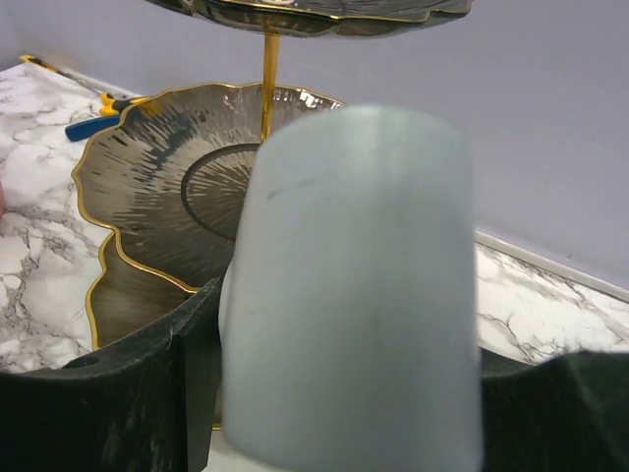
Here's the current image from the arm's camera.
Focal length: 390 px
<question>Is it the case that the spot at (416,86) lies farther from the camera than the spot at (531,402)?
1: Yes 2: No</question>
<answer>1</answer>
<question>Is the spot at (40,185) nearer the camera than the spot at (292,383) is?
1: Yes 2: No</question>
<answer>2</answer>
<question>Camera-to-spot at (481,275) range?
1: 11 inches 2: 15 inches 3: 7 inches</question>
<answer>2</answer>
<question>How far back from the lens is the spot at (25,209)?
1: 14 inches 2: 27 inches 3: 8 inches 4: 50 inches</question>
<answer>1</answer>
